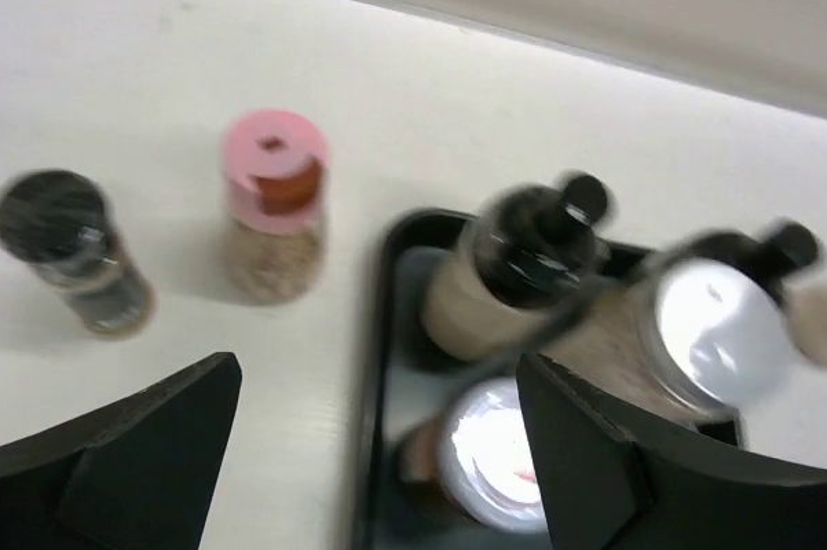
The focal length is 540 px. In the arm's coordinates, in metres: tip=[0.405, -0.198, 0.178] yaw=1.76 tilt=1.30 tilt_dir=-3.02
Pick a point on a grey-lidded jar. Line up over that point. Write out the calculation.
Grey-lidded jar: at (50, 219)
Spot straight below the gripper: (311, 450)
Gap right in the picture: about -0.115 m
Gap up in the picture: about 0.067 m
Picture right, in the arm's axes = (cos(yaw), sin(yaw)) = (cos(1.76), sin(1.76)) = (-0.188, 0.982)
Picture up, in the arm's axes = (-sin(yaw), cos(yaw)) = (-0.982, -0.188)
Move = gap right * picture right + gap up * picture up = -0.115 * (-0.188, 0.982) + 0.067 * (-0.982, -0.188) = (-0.044, -0.126) m
Goal = tip + move = (0.405, -0.198) + (-0.044, -0.126) = (0.361, -0.324) m
Distance to move = sqrt((-0.044)^2 + (-0.126)^2) = 0.133 m
Lined up to begin with (within 0.02 m)? 0.133 >= 0.02, so no
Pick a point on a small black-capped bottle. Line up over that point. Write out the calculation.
Small black-capped bottle: at (520, 257)
Spot straight below the gripper: (311, 450)
Gap right in the picture: about 0.074 m
Gap up in the picture: about 0.069 m
Picture right, in the arm's axes = (cos(yaw), sin(yaw)) = (cos(1.76), sin(1.76)) = (-0.188, 0.982)
Picture up, in the arm's axes = (-sin(yaw), cos(yaw)) = (-0.982, -0.188)
Move = gap right * picture right + gap up * picture up = 0.074 * (-0.188, 0.982) + 0.069 * (-0.982, -0.188) = (-0.082, 0.060) m
Goal = tip + move = (0.405, -0.198) + (-0.082, 0.060) = (0.323, -0.138) m
Distance to move = sqrt((-0.082)^2 + 0.060^2) = 0.102 m
Lined up to begin with (within 0.02 m)? 0.102 >= 0.02, so no
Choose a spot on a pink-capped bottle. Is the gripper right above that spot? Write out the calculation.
Pink-capped bottle: at (275, 150)
Spot straight below the gripper: (311, 450)
Gap right in the picture: about -0.035 m
Gap up in the picture: about 0.111 m
Picture right, in the arm's axes = (cos(yaw), sin(yaw)) = (cos(1.76), sin(1.76)) = (-0.188, 0.982)
Picture up, in the arm's axes = (-sin(yaw), cos(yaw)) = (-0.982, -0.188)
Move = gap right * picture right + gap up * picture up = -0.035 * (-0.188, 0.982) + 0.111 * (-0.982, -0.188) = (-0.102, -0.055) m
Goal = tip + move = (0.405, -0.198) + (-0.102, -0.055) = (0.303, -0.253) m
Distance to move = sqrt((-0.102)^2 + (-0.055)^2) = 0.116 m
Lined up (within 0.02 m)? 0.116 >= 0.02, so no
